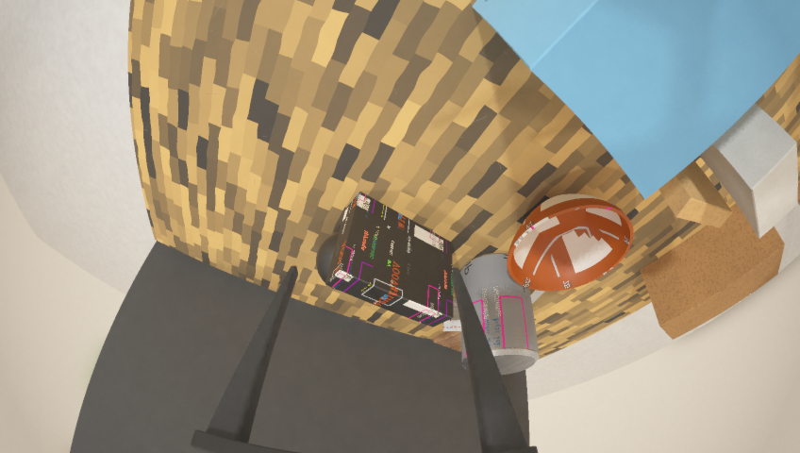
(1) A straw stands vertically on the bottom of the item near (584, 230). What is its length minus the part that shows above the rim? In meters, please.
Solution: 0.043
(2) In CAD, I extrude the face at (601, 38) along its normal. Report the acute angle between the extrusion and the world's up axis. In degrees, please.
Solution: 0
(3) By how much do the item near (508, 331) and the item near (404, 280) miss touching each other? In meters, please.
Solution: 0.032
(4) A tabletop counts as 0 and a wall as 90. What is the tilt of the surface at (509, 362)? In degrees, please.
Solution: 0
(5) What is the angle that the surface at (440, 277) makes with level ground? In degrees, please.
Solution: 90
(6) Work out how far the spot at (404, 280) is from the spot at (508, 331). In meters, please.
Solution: 0.102
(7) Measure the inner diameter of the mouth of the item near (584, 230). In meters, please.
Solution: 0.108
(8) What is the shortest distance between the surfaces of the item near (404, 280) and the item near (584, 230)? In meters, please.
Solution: 0.050
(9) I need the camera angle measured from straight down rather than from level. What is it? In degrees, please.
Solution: 48
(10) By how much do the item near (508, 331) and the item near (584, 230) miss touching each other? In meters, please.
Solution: 0.009
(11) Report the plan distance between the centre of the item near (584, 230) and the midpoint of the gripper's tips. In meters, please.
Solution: 0.165
